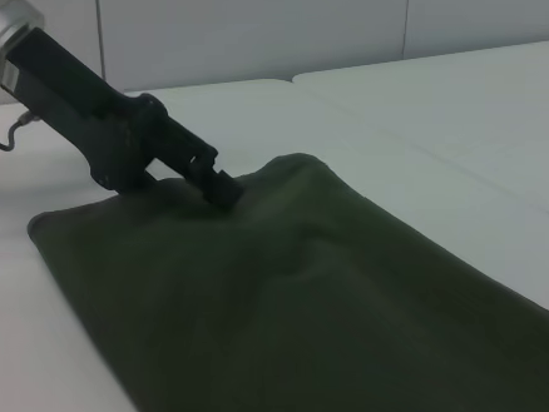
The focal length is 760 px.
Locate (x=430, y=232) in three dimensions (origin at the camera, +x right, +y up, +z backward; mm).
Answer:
(108, -18, -522)

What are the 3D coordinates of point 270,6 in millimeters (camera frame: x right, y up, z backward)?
(-5, 230, -872)

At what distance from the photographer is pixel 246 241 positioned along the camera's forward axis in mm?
494

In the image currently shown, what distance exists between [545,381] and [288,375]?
12.5cm

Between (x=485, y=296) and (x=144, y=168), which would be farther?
(x=144, y=168)

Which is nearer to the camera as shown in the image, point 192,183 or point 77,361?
point 77,361

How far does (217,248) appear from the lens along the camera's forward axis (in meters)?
0.49

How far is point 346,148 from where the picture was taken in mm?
675

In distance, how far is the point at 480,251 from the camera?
496 mm

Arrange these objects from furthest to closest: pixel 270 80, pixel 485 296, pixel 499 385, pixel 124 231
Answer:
pixel 270 80 > pixel 124 231 > pixel 485 296 > pixel 499 385

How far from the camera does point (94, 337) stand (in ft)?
1.30

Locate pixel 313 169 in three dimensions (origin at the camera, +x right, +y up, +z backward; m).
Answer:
(0.031, 0.029, -0.599)

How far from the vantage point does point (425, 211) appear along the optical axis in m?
0.55

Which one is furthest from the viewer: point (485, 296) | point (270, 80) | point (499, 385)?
point (270, 80)

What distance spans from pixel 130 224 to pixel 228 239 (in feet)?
0.23

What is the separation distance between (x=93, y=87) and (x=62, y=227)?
0.10 m

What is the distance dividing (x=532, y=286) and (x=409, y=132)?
0.29 m

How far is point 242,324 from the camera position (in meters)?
0.41

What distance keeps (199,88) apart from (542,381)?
0.56m

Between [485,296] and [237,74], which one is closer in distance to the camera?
[485,296]

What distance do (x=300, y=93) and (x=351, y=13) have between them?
0.16m

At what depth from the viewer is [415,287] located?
451mm

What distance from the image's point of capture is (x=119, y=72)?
822 millimetres
